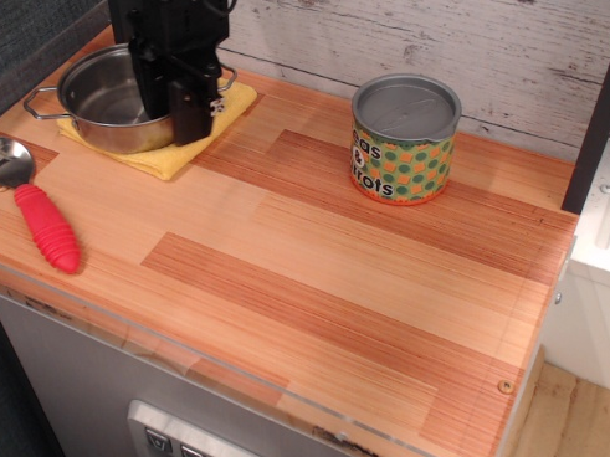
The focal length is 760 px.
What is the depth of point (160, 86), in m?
0.510
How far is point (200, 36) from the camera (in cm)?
46.7
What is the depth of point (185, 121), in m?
0.471
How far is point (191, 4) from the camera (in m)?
0.450
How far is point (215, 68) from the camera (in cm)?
44.0
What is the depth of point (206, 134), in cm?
49.9
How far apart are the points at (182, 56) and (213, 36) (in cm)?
3.1
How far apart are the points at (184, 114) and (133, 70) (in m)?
0.061
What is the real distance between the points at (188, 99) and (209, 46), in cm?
3.5
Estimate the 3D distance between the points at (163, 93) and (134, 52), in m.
0.037
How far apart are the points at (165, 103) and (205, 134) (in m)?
0.044
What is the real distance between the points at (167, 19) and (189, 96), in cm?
4.7
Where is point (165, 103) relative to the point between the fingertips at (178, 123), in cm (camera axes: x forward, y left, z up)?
0.9, 1.0, 1.5
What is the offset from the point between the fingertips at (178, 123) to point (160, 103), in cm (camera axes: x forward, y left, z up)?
0.6, 1.3, 1.4
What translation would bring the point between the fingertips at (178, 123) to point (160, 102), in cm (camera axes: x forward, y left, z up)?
0.6, 1.3, 1.5
